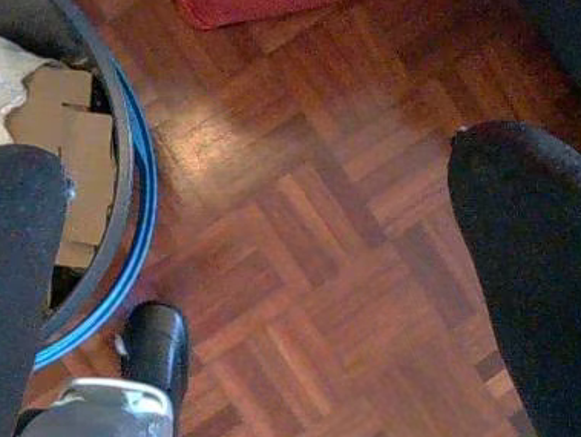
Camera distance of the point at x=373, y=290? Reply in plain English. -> Roughly 67.0 cm from the viewpoint.
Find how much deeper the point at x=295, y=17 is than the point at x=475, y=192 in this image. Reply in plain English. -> Around 57.1 cm, I think.
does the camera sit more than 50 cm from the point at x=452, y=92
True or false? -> True
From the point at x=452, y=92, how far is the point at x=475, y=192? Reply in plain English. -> The distance is about 62.4 cm.
